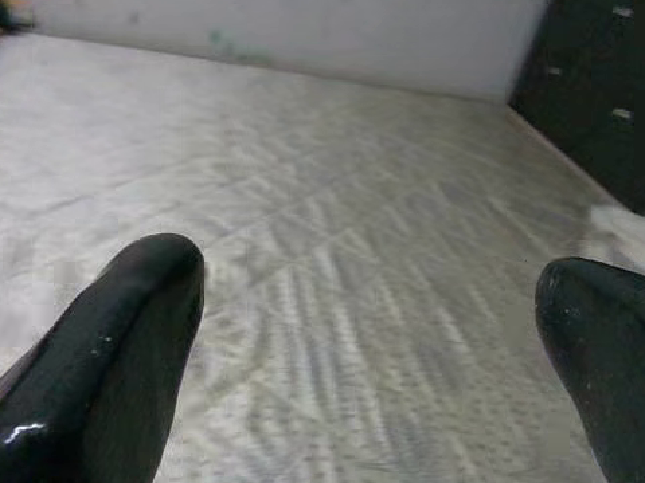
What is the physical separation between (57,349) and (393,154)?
3.572ft

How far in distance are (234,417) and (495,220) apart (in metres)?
0.64

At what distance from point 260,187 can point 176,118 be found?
260mm

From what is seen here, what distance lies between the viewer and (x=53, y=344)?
0.221ft

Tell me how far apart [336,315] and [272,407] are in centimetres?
16.7

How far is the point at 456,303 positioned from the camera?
769 mm

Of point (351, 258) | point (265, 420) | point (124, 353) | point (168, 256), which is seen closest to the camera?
point (124, 353)

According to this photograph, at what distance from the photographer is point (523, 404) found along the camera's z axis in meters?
0.64

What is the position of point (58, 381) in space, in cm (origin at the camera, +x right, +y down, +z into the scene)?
(-2.9, 1.6, 6.1)

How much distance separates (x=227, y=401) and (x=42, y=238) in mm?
333

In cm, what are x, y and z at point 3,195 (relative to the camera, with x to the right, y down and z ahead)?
(-42.9, -6.2, 74.5)

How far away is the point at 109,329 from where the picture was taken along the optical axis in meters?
0.07

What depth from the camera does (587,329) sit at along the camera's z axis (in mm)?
87

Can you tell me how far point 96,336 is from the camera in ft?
0.22

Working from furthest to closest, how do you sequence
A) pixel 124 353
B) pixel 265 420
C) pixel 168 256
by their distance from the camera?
pixel 265 420
pixel 168 256
pixel 124 353

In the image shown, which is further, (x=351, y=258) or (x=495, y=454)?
(x=351, y=258)

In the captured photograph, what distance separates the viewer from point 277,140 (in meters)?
1.06

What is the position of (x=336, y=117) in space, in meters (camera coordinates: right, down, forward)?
(0.032, -0.277, 1.223)

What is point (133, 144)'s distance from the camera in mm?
929

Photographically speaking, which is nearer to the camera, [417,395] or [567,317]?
[567,317]

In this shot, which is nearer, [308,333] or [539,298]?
[539,298]

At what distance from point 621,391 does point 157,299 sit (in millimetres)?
68

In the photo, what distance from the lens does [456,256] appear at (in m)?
0.87
